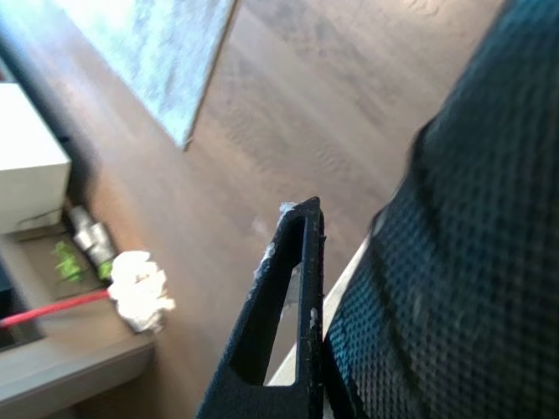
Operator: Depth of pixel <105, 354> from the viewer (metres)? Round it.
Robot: 2.4
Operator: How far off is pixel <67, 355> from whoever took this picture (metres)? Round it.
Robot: 2.4
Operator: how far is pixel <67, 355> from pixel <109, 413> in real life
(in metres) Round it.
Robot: 1.1
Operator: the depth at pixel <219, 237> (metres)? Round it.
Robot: 2.1
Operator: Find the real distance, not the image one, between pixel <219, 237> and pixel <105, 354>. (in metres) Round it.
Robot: 0.8
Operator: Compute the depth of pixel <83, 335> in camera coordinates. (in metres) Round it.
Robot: 2.5
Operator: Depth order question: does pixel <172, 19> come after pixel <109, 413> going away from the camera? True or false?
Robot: False.
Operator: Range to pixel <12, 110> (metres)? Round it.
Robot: 2.8
